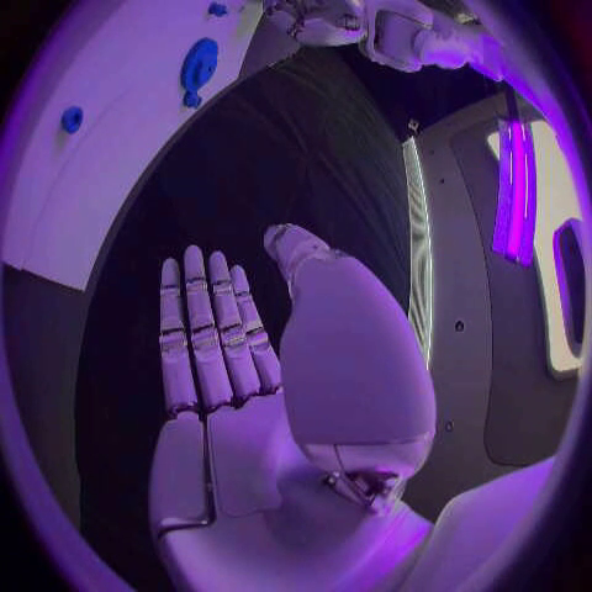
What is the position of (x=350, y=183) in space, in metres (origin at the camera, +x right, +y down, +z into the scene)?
(0.363, -0.554, 0.919)

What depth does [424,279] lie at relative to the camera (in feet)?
4.797

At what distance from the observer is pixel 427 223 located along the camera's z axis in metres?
1.535

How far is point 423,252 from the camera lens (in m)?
1.486

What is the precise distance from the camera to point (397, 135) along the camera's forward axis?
1.676 meters

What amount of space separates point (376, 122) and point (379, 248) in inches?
48.45

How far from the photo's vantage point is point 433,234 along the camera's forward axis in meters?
1.481

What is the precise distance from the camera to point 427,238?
4.975 ft

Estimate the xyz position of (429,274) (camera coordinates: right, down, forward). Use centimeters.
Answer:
(150.1, -17.5, 146.1)

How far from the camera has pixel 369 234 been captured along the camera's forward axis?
101.6 centimetres

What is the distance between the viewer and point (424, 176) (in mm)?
1578

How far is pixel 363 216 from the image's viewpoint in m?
0.983

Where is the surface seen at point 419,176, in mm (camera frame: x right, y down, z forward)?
(1672, -1234, 1609)
